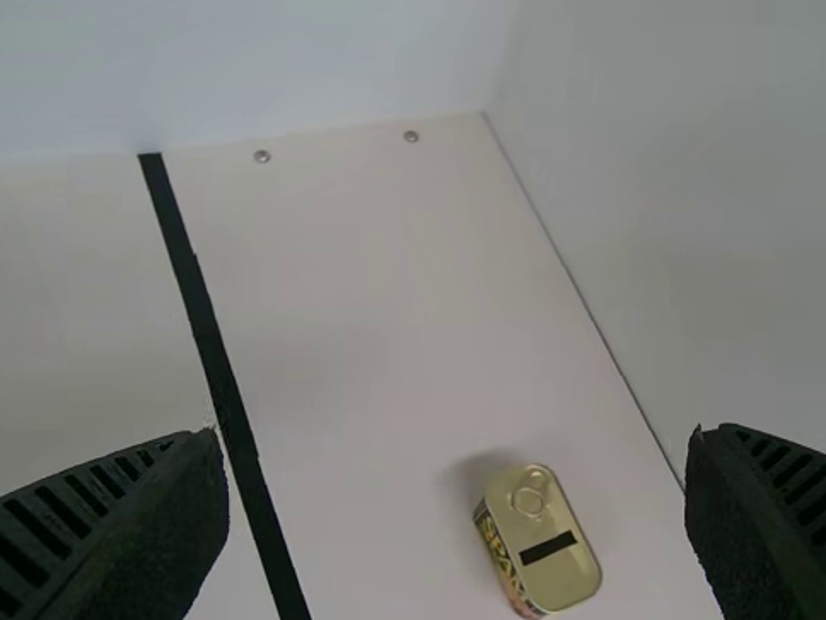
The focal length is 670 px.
Prompt: I need the width of the SPAM tin.
[1] 5.2in
[2] 10.9in
[3] 2.5in
Response: [3] 2.5in

Prompt: Can u tell how long the SPAM tin is
[1] 3.9in
[2] 8.5in
Response: [1] 3.9in

